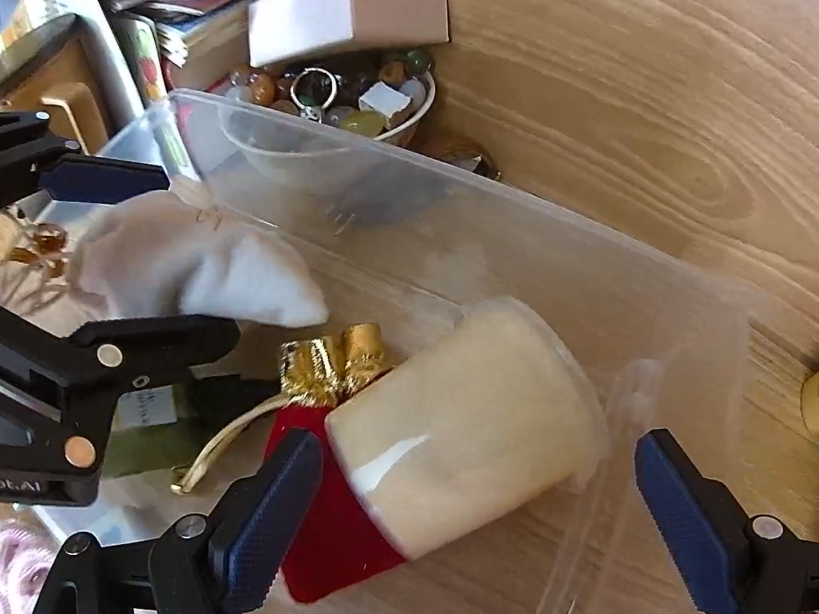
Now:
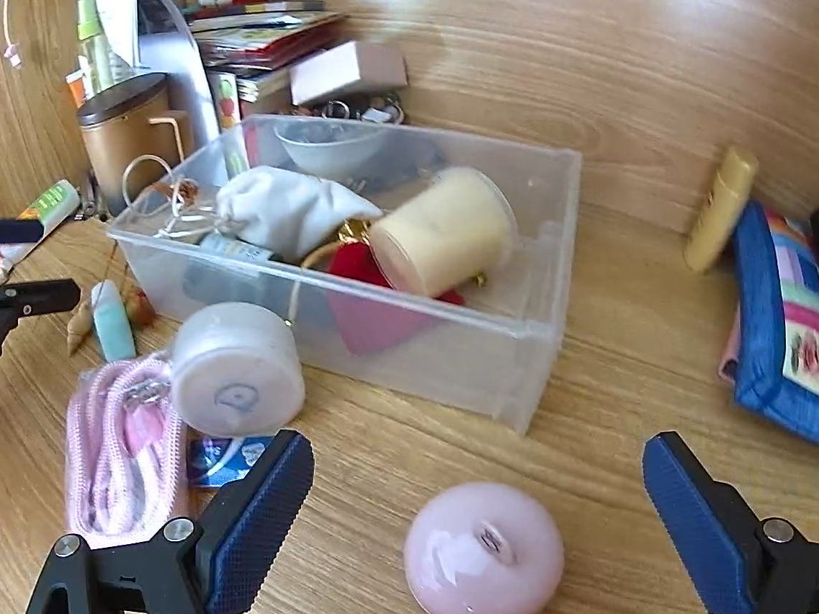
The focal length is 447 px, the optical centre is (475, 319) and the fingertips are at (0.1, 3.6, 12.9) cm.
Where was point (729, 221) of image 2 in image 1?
out of view
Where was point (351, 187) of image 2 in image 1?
[322, 227]
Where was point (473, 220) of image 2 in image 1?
[515, 454]
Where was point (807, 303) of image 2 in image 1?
out of view
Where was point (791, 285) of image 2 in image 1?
out of view
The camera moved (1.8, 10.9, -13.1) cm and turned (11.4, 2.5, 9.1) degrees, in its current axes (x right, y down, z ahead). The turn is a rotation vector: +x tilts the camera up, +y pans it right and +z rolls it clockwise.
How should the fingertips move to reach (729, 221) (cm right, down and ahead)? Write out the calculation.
Same point in image 1: out of view, so can't triangulate
Depth by eye ≈ 27.7 cm
Right of the camera ≈ 18.2 cm
Down from the camera ≈ -7.0 cm
Offset = (right, down, depth) - fingertips = (18.2, -7.0, 27.7) - (0.1, 3.6, 12.9) = (18.1, -10.6, 14.8) cm
Would closing now pinch that exact spot? no
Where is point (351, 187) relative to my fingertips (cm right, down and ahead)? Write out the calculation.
Same point in image 1: (322, 227)
Lens distortion: small
Corrected for the turn = (322, 227) rotated by (-11.4, -2.5, -9.1) degrees = (297, 343)
Shift in y = 343 - 187 = 156 px
Pixels from centre = 343 - 319 = 24 px
Depth = (focal length × move down - pixels from centre × move ahead) / shift = (447 × 10.9 - 24 × (-13.1)) / 156 = (4872.3 - (-314.4)) / 156 = 5186.7 / 156 = 33.2 cm
Right of the camera ≈ -9.7 cm
Down from the camera ≈ -10.4 cm
Offset = (right, down, depth) - fingertips = (-9.7, -10.4, 33.2) - (0.1, 3.6, 12.9) = (-9.8, -14.0, 20.3) cm
Would closing now pinch that exact spot? no
